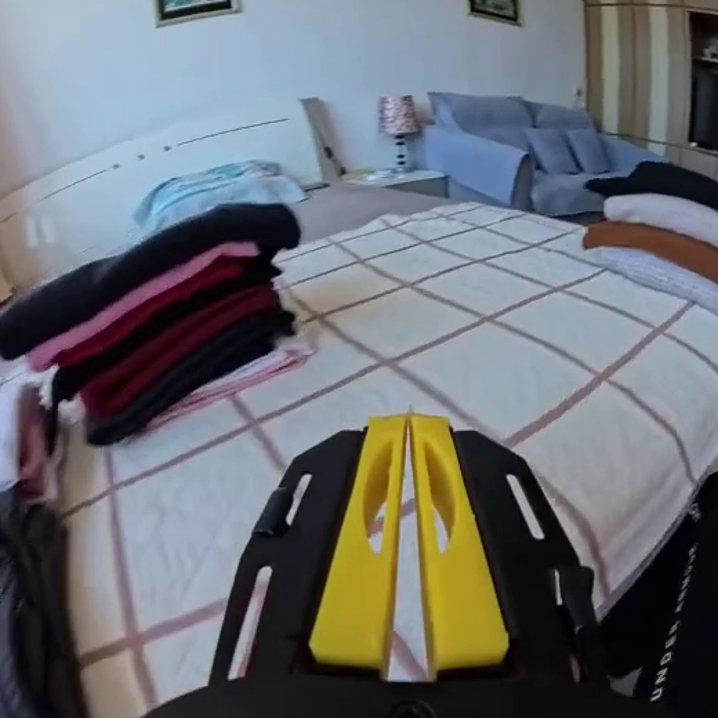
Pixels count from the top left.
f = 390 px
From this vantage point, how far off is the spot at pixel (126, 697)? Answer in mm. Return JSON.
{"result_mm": 190}

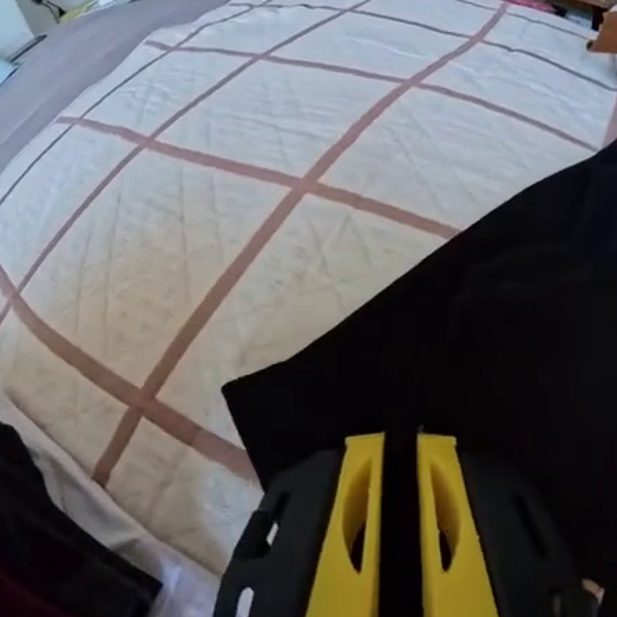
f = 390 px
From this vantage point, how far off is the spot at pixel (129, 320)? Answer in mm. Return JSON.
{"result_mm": 255}

